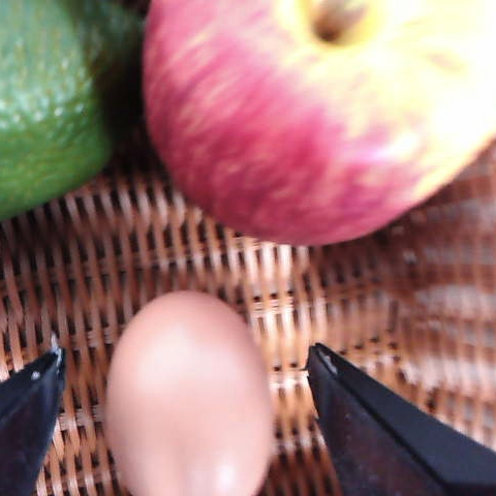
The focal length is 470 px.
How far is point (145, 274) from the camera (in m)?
0.144
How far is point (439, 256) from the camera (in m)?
0.124
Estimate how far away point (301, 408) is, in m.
0.147
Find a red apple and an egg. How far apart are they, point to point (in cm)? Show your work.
Red apple: at (306, 119), depth ≈ 7.1 cm
Egg: at (189, 408), depth ≈ 10.8 cm
Difference across the image ≈ 5.9 cm
Depth difference = 10.8 - 7.1 = 3.7 cm
Distance = √(difference across the image² + depth difference²) = √(5.9² + 3.7²) = 7.0 cm
